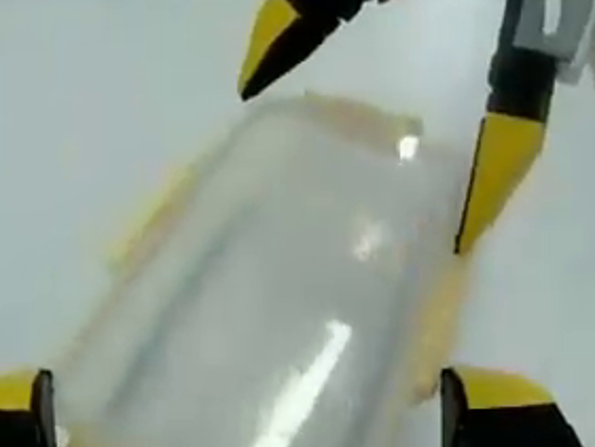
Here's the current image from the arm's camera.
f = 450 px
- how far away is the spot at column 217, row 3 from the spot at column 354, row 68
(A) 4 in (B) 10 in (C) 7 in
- C
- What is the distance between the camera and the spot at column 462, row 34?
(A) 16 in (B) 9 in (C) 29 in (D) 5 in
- A
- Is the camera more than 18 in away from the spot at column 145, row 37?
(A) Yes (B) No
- B
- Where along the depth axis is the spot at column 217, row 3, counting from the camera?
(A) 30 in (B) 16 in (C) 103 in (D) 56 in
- B
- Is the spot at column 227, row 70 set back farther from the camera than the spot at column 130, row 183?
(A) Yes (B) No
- A
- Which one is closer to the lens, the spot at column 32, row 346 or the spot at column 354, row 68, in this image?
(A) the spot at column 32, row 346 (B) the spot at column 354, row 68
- A
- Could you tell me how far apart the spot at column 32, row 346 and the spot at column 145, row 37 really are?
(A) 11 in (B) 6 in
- A
